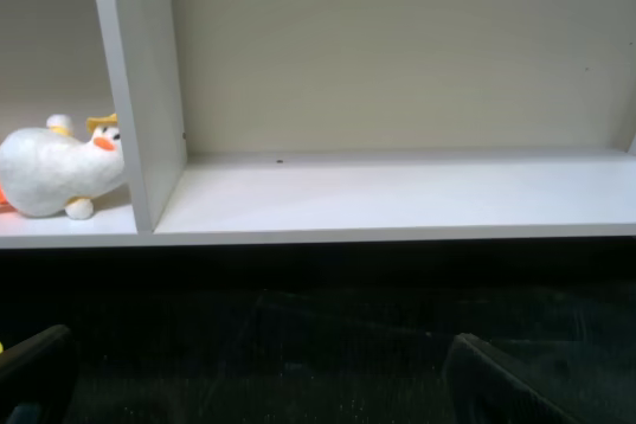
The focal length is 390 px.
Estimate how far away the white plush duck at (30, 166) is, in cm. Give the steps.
True size: about 7.5 cm
Endpoints: (30, 128), (32, 216)
Size in the image = sqrt((32 - 30)^2 + (216 - 128)^2) = 88 px
Distance from the camera = focal length * true size / size in the image = 390 * 7.5 / 88 = 33.2 cm
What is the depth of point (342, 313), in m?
0.346
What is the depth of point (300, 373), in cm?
29.2
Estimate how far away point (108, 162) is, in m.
0.327
